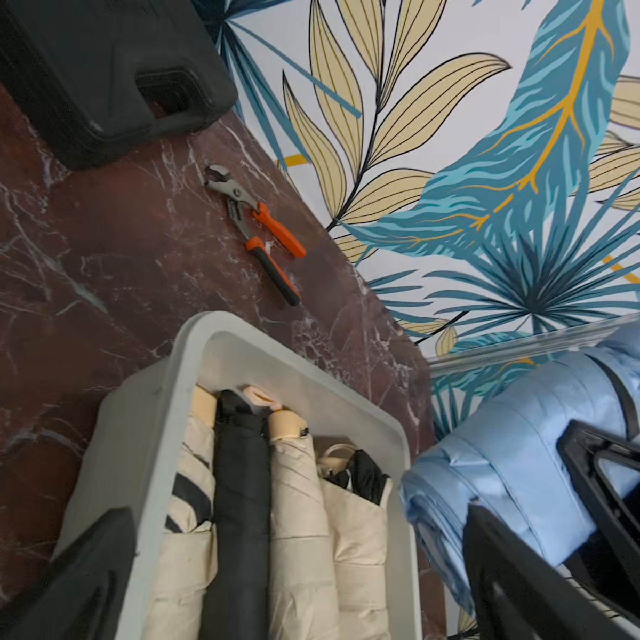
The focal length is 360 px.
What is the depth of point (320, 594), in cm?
25.8
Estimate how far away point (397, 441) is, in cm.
38.3
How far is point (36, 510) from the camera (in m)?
0.24
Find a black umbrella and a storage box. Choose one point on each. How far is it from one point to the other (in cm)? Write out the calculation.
Black umbrella: pixel (233, 618), depth ≈ 23.3 cm
Storage box: pixel (223, 354), depth ≈ 24.4 cm
Difference in the image plane ≈ 16.0 cm
Depth difference = 24.4 − 23.3 = 1.1 cm
Distance = √(difference in the image plane² + depth difference²) = √(16.0² + 1.1²) = 16.0 cm
